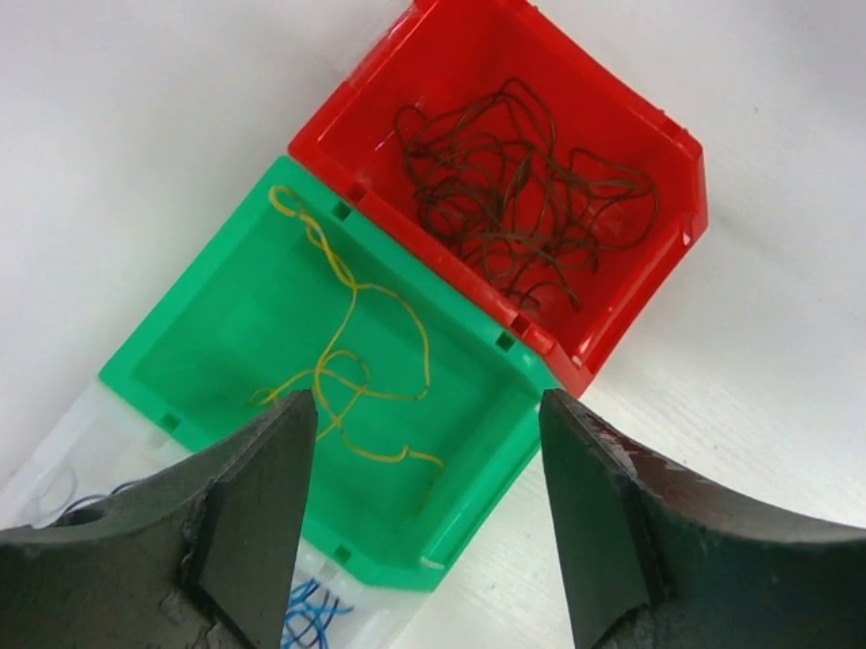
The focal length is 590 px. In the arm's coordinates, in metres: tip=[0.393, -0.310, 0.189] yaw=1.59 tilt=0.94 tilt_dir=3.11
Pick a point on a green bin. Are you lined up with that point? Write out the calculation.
Green bin: at (190, 340)
Going straight down, the gripper lands at: (409, 378)
Offset right in the picture: about -0.102 m
Offset up in the picture: about 0.020 m
Picture right, in the arm's axes = (cos(yaw), sin(yaw)) = (cos(1.59), sin(1.59)) = (-0.019, 1.000)
Picture up, in the arm's axes = (-sin(yaw), cos(yaw)) = (-1.000, -0.019)
Move = offset right * picture right + offset up * picture up = -0.102 * (-0.019, 1.000) + 0.020 * (-1.000, -0.019) = (-0.018, -0.102) m
New position = tip + move = (0.393, -0.310) + (-0.018, -0.102) = (0.375, -0.412) m
Length of the move = sqrt((-0.018)^2 + (-0.102)^2) = 0.104 m
Lined up (within 0.02 m)? 0.104 >= 0.02, so no
